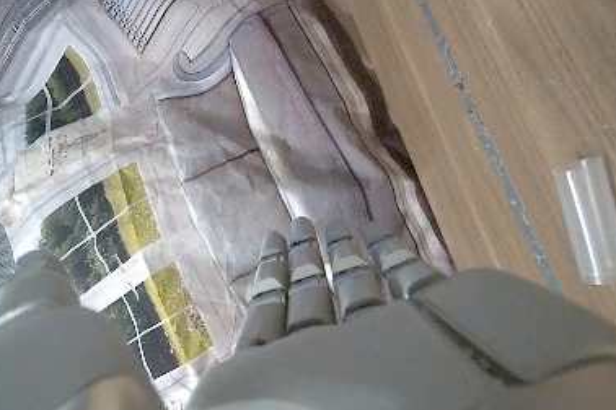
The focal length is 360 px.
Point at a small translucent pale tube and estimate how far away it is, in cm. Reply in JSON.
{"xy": [594, 220], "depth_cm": 19.7}
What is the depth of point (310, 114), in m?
0.60
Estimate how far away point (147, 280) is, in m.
0.61
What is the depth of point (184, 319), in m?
0.60
